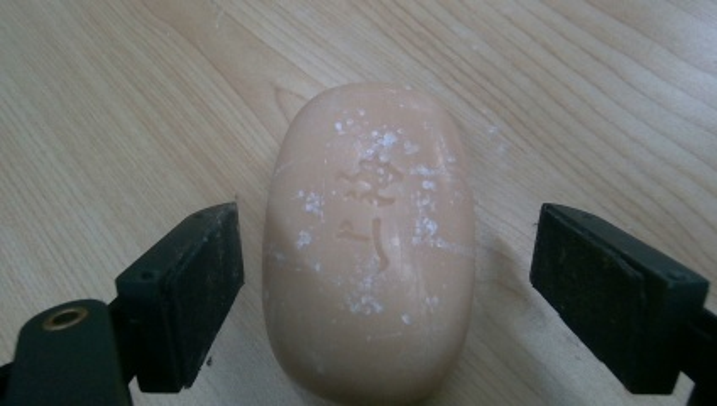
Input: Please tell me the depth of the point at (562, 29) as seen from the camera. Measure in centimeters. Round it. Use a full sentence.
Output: In this image, the depth of the point at (562, 29) is roughly 14 centimeters.
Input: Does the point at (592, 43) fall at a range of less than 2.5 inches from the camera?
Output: No
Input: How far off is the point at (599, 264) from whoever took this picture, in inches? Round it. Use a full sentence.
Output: From the viewpoint of this photo, the point at (599, 264) is 3 inches away.
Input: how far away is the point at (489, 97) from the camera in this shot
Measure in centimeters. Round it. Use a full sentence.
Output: The camera sees the point at (489, 97) at a depth of 13 centimeters.
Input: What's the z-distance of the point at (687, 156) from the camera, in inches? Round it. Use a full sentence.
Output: In this image, the depth of the point at (687, 156) is roughly 5 inches.
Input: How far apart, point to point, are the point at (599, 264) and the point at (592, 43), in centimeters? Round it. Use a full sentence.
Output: The distance from the point at (599, 264) to the point at (592, 43) is 10 centimeters.
